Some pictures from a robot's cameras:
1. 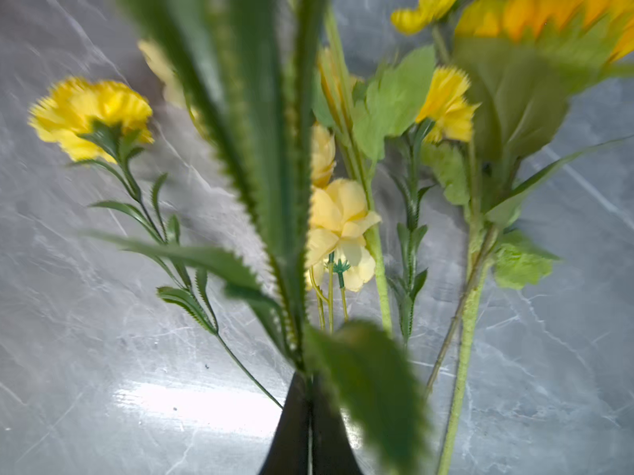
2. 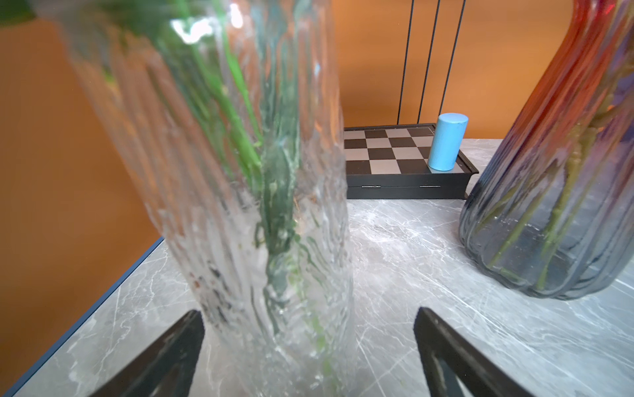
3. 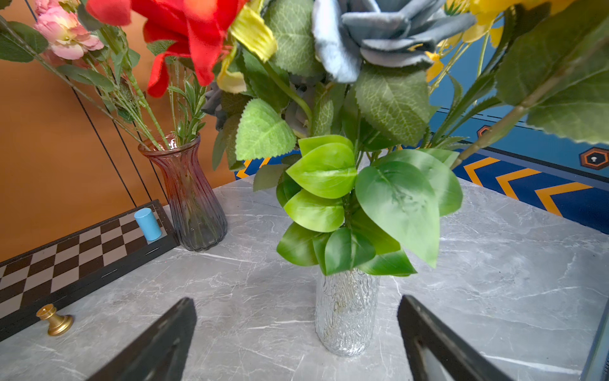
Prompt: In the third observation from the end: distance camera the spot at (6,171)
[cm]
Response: 21.6

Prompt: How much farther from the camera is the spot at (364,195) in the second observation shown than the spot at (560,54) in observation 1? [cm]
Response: 13.9

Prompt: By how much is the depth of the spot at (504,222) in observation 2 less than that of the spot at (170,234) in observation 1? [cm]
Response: 3.9

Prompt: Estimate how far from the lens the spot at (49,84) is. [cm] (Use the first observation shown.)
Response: 21.9

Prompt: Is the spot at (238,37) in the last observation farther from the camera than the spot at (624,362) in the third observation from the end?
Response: Nope.

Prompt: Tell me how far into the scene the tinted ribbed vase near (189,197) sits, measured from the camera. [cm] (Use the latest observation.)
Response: 40.4

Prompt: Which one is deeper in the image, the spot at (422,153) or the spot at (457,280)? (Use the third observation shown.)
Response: spot at (457,280)

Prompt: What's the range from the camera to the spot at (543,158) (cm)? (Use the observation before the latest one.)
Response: 14.4

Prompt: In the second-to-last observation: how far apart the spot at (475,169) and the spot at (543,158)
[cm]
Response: 13.0

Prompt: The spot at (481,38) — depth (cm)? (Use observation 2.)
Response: 35.3

